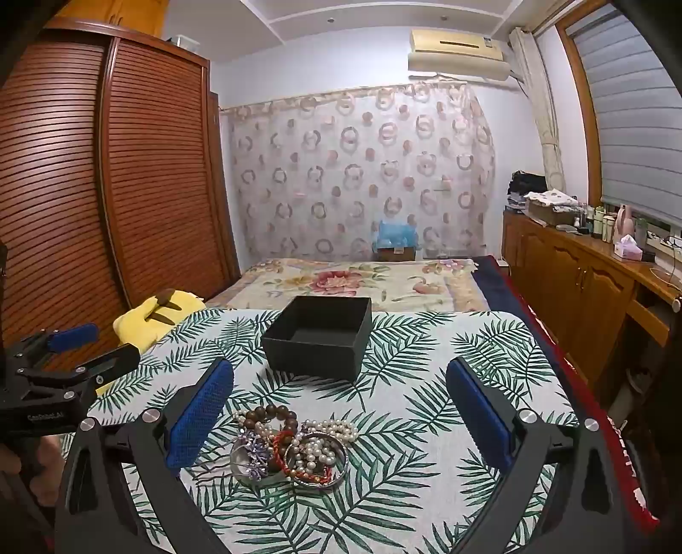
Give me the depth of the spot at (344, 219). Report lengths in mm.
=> Maybe 2200 mm.
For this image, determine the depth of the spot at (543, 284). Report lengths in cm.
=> Roughly 134.1 cm from the viewpoint.
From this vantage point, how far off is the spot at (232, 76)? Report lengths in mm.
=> Roughly 1776 mm from the viewpoint.
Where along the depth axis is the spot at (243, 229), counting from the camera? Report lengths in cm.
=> Estimated at 235.9 cm.
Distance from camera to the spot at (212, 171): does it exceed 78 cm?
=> Yes.
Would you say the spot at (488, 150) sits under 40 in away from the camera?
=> No.
